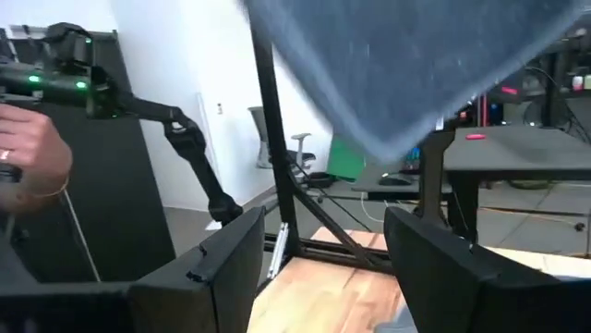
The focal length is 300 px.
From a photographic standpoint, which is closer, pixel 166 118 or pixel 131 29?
pixel 166 118

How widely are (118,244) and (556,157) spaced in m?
2.572

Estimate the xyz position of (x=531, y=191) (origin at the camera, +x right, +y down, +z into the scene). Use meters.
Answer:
(2.282, 0.240, 2.936)

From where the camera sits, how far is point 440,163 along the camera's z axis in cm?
55.1

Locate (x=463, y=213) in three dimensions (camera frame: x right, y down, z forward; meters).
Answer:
(0.565, 0.162, 1.039)

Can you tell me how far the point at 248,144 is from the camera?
11.587ft

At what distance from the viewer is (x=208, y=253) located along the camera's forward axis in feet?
0.228

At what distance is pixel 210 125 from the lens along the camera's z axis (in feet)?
10.541

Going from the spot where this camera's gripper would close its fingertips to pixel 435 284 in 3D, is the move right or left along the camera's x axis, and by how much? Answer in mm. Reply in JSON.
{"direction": "right", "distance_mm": 23}

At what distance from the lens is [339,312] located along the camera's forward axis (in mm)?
649

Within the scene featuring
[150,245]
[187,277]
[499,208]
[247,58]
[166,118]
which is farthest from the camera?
[247,58]

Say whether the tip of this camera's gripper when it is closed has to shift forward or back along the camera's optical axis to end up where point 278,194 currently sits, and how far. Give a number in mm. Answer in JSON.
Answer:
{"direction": "forward", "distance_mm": 724}

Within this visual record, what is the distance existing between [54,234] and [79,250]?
7.47 inches

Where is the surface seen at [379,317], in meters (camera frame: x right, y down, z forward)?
(0.162, 0.313, 0.617)

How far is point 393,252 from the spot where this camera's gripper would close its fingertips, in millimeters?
25

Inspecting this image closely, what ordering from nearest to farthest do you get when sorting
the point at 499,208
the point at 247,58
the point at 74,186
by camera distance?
the point at 74,186
the point at 499,208
the point at 247,58

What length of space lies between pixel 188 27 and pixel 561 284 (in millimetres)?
3395

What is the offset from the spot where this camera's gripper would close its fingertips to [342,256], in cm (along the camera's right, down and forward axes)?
(10.3, 22.9, 71.7)

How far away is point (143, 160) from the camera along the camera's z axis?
2.236m

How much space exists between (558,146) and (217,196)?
1.217 meters

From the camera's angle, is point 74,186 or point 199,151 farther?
point 74,186

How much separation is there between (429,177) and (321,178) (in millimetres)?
3162

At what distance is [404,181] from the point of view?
44.38 inches

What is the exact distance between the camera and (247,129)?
11.459ft

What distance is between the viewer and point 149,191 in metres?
2.284

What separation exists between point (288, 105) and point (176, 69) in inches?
49.73

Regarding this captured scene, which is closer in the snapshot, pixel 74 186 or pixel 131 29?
pixel 74 186
